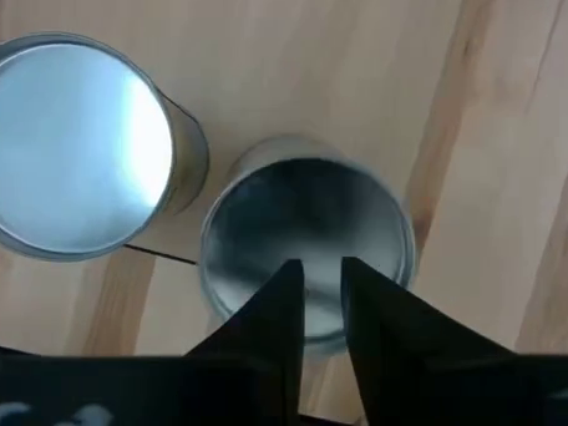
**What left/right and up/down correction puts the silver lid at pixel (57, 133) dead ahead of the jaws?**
8.0 cm to the left, then 3.4 cm up.

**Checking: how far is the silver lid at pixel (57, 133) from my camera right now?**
12.3 cm.

